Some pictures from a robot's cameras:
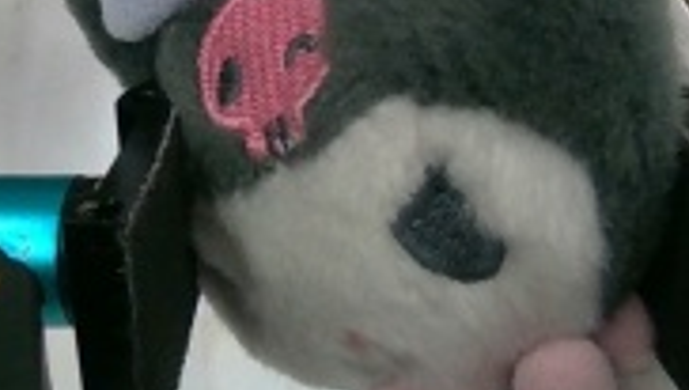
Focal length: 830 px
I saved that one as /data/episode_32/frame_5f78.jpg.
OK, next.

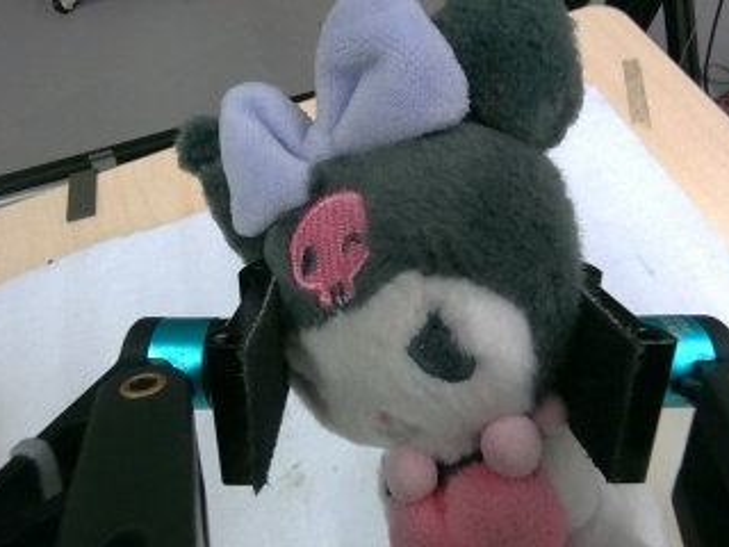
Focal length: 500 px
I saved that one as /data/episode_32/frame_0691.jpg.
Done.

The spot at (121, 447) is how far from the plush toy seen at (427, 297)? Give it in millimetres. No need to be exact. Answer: 39
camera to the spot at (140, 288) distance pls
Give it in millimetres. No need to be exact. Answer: 303
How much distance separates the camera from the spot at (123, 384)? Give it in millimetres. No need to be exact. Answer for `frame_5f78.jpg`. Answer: 73
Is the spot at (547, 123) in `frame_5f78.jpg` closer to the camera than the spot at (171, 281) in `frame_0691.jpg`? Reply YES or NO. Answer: YES.
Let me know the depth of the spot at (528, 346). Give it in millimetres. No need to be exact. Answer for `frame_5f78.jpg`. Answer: 68
